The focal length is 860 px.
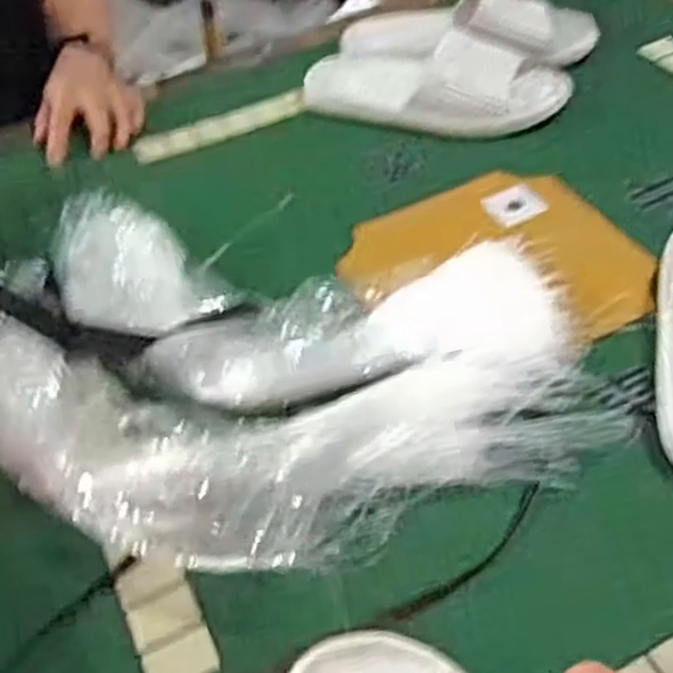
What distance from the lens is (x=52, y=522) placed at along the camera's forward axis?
0.560 m

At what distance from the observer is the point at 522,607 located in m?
0.499

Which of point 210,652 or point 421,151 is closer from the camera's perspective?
point 210,652

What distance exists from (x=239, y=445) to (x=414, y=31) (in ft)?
1.796

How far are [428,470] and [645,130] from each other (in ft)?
1.431

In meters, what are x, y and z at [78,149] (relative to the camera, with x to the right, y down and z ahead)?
(-0.258, -0.188, 0.881)

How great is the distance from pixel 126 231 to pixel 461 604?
0.378m

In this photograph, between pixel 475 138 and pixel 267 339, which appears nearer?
pixel 267 339

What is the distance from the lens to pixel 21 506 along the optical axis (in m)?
0.568

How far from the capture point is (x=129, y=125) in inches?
34.80

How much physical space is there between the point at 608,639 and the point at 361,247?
36.5 centimetres

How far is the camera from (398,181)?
813 millimetres

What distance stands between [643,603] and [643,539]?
38 mm

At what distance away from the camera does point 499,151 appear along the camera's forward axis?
813 millimetres

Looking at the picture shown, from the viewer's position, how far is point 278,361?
1.942ft

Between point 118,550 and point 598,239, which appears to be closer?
point 118,550

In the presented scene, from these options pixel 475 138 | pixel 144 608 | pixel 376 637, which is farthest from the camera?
pixel 475 138

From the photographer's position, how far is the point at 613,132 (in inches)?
31.35

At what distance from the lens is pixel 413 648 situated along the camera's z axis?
45.2 cm

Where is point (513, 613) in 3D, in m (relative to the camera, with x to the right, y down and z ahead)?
(0.102, 0.161, 0.496)

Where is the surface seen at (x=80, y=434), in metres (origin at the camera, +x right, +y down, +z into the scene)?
(-0.171, 0.066, 0.588)

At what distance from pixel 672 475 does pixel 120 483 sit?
34.3cm

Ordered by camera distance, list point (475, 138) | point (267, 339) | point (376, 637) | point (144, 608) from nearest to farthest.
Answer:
point (376, 637)
point (144, 608)
point (267, 339)
point (475, 138)
